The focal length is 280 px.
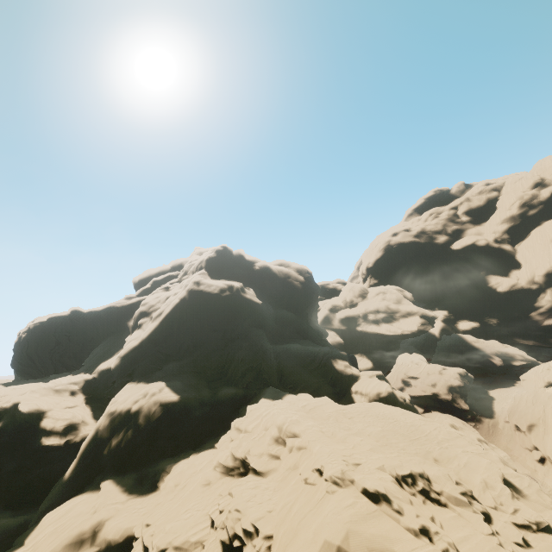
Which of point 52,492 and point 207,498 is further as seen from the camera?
point 52,492

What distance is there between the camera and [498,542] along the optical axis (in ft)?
52.6

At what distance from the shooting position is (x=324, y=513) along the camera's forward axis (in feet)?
50.8

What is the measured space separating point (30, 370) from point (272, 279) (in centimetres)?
5126

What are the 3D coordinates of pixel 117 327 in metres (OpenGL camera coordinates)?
(-30.14, -9.77, -52.56)

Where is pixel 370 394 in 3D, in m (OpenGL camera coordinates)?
(14.15, -17.76, -41.34)

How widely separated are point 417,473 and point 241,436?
1484 centimetres

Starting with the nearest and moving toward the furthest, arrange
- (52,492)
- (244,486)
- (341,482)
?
1. (341,482)
2. (244,486)
3. (52,492)

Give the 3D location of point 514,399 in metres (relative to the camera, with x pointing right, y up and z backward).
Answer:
(41.80, -21.69, -48.38)

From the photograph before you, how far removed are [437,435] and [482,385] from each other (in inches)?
1897

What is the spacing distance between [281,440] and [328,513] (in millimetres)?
9307

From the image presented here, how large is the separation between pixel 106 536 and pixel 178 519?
6.83 meters

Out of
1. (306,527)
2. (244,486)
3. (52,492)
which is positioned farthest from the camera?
(52,492)

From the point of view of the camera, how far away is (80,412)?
112 feet

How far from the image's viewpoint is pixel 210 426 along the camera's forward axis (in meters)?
33.9

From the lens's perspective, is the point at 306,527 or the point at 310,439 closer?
the point at 306,527

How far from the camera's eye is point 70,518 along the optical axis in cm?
2325

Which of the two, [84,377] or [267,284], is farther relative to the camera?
[267,284]

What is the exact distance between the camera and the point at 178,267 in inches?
2749

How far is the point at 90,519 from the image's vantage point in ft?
73.3

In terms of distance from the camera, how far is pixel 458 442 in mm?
26469

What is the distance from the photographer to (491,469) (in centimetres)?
2244

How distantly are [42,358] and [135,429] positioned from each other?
36.4 meters
